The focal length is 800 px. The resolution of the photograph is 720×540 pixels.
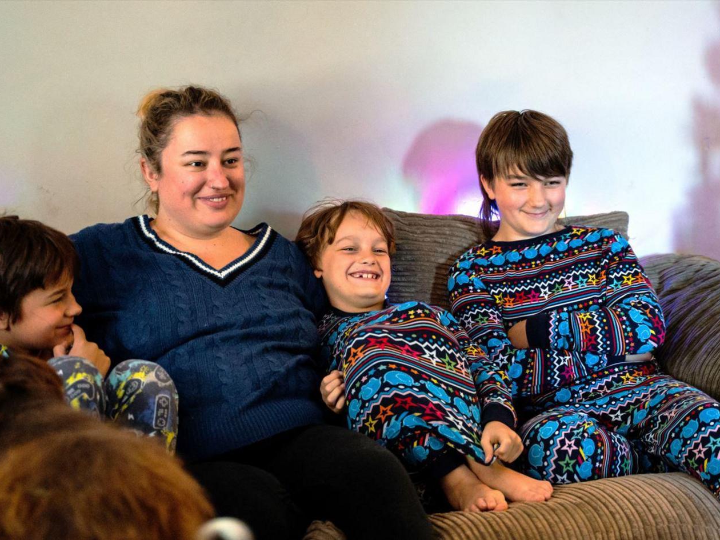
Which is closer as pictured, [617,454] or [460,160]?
[617,454]

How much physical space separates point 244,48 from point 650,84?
1.21 m

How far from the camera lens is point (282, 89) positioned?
2.06 metres

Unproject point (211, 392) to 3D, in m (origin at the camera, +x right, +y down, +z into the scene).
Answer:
(-0.27, 0.22, 1.48)

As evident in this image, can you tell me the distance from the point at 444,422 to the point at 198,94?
839 mm

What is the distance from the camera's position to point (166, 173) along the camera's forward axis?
1.62 metres

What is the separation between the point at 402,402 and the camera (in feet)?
4.50

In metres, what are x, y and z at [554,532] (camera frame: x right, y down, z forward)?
(0.31, 0.42, 1.28)

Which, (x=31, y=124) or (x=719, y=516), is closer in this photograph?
(x=719, y=516)

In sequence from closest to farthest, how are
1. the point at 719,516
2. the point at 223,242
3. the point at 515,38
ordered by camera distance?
the point at 719,516 < the point at 223,242 < the point at 515,38

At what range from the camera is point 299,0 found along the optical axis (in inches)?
80.5

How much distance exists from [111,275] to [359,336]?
0.50m

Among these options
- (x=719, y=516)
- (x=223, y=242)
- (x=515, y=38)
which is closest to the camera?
(x=719, y=516)

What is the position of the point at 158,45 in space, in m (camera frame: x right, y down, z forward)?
(-0.48, -0.54, 1.94)

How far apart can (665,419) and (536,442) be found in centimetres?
26

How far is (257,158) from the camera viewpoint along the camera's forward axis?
6.82 ft

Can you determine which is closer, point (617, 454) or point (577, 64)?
point (617, 454)

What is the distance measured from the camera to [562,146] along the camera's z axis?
184cm

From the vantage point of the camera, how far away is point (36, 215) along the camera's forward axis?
189 cm

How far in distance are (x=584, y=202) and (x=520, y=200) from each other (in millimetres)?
601

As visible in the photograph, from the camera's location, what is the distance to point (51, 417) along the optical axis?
73cm

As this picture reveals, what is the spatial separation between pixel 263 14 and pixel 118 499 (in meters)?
1.62

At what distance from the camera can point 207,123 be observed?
162cm
